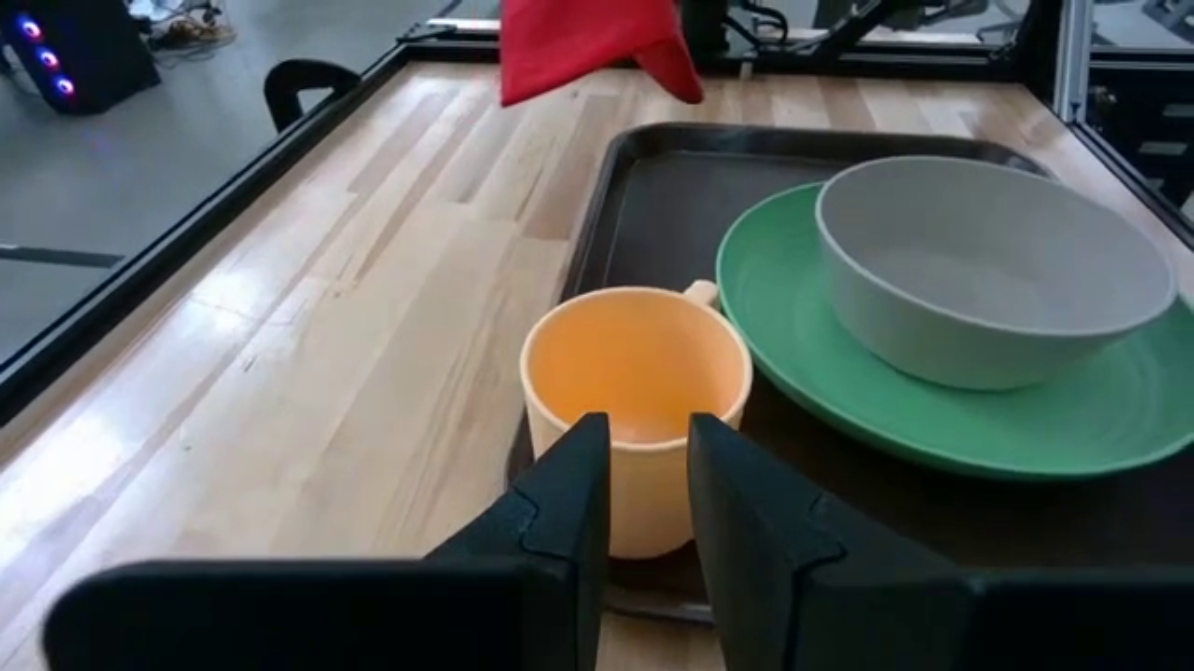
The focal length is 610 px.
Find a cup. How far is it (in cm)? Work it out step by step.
Pixel: (637, 355)
Edges: (621, 287), (667, 550)
Size in the image = √((667 − 621)² + (550 − 287)²) = 267 px
Real size ≈ 10.9 cm
Depth = focal length × real size / size in the image = 610 × 10.9 / 267 = 24.9 cm
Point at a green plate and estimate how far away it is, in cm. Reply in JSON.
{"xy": [1096, 422], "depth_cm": 29.9}
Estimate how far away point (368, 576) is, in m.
0.04
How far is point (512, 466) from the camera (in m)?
0.28
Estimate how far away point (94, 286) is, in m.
0.39
